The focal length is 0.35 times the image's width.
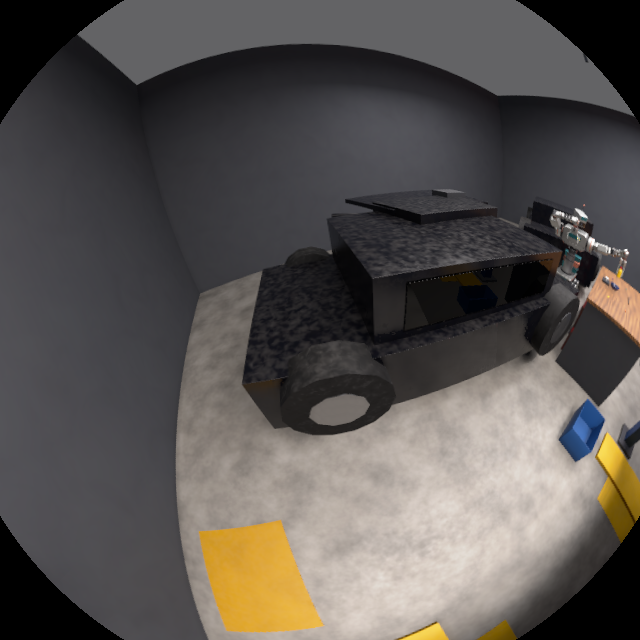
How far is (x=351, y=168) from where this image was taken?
3.74 meters

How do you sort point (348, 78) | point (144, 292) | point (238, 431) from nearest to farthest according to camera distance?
point (238, 431) < point (144, 292) < point (348, 78)

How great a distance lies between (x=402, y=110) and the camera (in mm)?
3155

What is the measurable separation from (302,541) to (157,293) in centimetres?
296.5

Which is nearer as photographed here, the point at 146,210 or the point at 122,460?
the point at 122,460

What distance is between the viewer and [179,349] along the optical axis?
2547 millimetres

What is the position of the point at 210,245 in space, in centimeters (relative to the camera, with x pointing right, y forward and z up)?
(-204.3, 372.6, 139.0)

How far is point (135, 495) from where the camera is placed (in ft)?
2.70

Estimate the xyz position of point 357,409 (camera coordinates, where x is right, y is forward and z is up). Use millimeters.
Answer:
(204, 1152, -486)

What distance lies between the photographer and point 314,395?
1.02m

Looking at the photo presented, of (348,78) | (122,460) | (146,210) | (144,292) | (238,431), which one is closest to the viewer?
(122,460)

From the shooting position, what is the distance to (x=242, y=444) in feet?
5.36

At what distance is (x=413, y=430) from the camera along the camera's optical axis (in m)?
1.51

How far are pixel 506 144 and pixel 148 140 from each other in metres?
9.57

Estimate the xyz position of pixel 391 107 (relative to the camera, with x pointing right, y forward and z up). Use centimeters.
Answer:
(150.2, 308.1, 446.3)

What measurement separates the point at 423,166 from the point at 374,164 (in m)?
1.40

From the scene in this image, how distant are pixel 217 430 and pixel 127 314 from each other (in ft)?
4.57

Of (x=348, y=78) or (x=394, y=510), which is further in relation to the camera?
(x=348, y=78)

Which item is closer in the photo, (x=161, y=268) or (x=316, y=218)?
(x=161, y=268)

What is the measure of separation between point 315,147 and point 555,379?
4941 mm

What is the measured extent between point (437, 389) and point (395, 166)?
15.226 feet

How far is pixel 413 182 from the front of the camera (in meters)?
4.25

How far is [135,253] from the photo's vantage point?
1.92 metres
